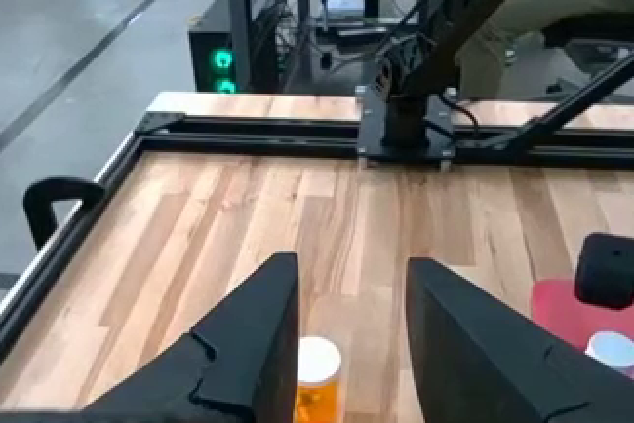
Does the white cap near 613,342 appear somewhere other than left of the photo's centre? yes
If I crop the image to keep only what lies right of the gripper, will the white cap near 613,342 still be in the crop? yes
